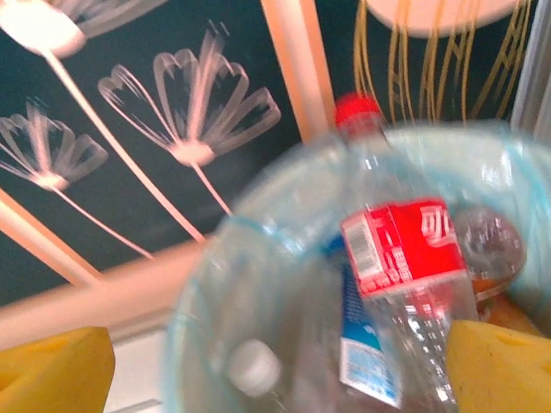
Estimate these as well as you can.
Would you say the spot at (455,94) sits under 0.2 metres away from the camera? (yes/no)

No

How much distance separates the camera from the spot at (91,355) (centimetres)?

8 centimetres

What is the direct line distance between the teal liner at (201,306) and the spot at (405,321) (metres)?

0.12 metres

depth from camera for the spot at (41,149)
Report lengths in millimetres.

370 millimetres

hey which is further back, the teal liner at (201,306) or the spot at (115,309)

The spot at (115,309)

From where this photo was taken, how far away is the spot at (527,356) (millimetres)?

72 millimetres

